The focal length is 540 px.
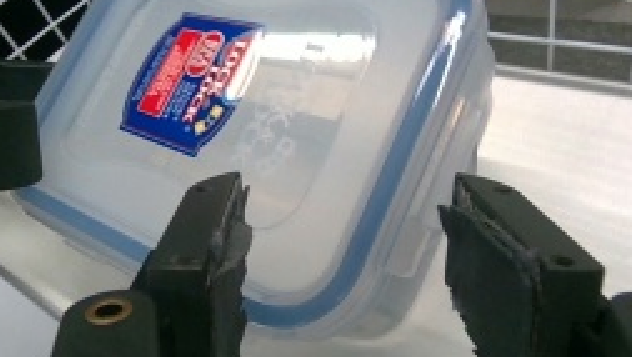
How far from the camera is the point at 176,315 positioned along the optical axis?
73 millimetres

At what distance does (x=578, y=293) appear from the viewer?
75 millimetres

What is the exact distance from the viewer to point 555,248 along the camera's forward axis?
0.079 metres

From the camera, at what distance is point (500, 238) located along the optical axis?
8.6cm

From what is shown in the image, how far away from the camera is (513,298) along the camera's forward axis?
81 mm

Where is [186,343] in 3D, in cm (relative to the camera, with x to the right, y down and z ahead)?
(-1.8, 2.3, 7.4)

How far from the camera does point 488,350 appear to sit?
0.296 ft

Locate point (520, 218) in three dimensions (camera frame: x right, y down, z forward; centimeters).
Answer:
(3.3, 0.7, 8.9)

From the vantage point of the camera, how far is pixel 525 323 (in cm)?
7.8

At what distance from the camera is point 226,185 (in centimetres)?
10.7

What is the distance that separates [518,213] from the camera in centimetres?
9.1

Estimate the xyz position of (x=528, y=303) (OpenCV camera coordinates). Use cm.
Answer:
(3.0, 1.7, 7.6)
